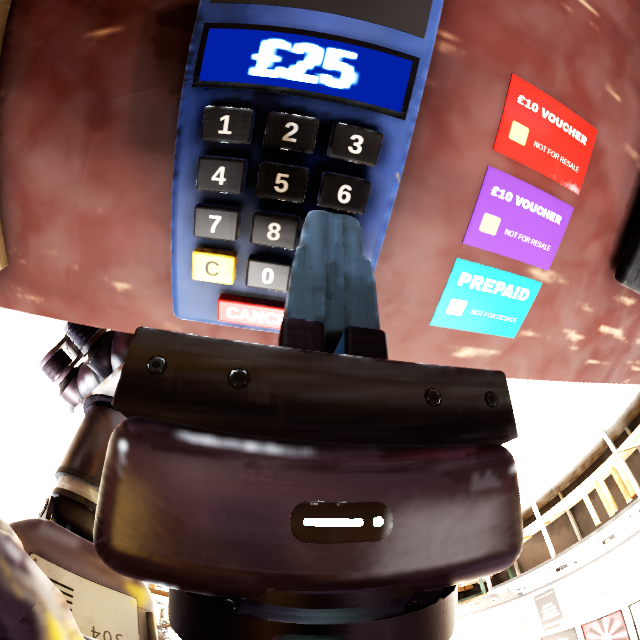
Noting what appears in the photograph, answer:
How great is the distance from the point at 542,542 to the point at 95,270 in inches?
198.88

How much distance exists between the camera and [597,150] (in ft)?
0.489

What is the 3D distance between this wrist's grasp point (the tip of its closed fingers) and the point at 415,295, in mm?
106

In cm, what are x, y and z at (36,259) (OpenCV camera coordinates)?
(-22.1, -4.7, 17.8)

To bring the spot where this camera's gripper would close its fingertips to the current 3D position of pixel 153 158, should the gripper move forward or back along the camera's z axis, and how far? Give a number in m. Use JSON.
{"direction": "forward", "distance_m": 0.025}

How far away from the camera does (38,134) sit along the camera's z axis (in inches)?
5.08

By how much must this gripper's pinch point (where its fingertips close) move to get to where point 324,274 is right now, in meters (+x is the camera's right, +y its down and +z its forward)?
(0.000, 0.016, -0.036)

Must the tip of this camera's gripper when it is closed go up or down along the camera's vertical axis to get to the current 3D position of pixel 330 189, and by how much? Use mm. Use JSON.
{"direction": "up", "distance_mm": 28}

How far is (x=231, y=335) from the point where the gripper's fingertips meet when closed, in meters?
0.123

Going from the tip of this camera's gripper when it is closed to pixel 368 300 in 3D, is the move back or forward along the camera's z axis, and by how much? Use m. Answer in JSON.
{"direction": "back", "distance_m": 0.038}

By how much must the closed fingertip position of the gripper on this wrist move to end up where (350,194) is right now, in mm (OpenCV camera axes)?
(12, -27, 6)

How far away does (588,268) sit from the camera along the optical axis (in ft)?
0.667

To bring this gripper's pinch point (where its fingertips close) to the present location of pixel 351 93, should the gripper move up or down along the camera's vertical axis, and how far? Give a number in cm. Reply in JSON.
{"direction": "up", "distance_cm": 6.8}

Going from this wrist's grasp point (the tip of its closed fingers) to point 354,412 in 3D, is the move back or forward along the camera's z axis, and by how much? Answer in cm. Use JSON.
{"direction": "back", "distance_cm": 6.5}

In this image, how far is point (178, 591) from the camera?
4.2cm

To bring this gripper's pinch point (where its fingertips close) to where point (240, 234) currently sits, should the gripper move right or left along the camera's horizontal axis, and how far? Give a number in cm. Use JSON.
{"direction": "left", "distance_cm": 4.0}

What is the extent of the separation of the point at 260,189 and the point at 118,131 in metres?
0.108

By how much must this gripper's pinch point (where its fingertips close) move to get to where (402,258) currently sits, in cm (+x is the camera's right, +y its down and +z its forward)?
(5.1, -1.0, 6.9)

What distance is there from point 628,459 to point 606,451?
33.5 cm

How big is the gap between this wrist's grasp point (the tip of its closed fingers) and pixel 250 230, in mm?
43
